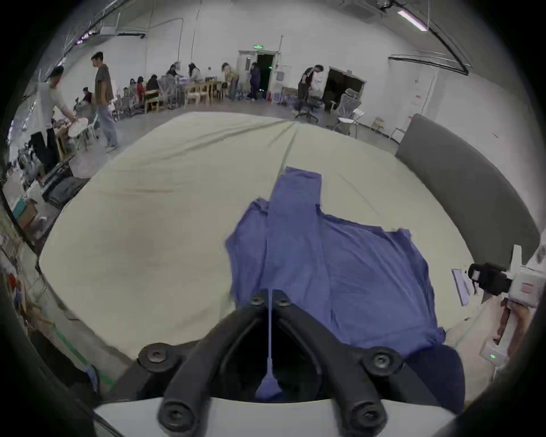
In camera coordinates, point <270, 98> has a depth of 205 inches.
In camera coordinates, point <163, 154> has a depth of 21 inches.
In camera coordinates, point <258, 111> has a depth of 148 inches.
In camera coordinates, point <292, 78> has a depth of 179 inches.
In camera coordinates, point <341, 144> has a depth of 36 inches.
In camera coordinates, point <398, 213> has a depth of 20 inches.
